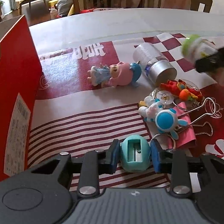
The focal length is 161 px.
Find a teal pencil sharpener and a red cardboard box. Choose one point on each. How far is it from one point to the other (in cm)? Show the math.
Teal pencil sharpener: at (135, 154), depth ≈ 13.5 cm
Red cardboard box: at (2, 95), depth ≈ 11.6 cm
Offset in the image plane ≈ 13.9 cm
Depth offset = 13.5 - 11.6 = 1.9 cm
Straight-line distance = sqrt(offset in the image plane^2 + depth offset^2) = sqrt(13.9^2 + 1.9^2) = 14.0 cm
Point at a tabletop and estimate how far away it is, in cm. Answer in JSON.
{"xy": [115, 20], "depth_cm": 38.1}
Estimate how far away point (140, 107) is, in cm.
19.1
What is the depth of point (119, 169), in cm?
15.5
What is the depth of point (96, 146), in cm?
16.9
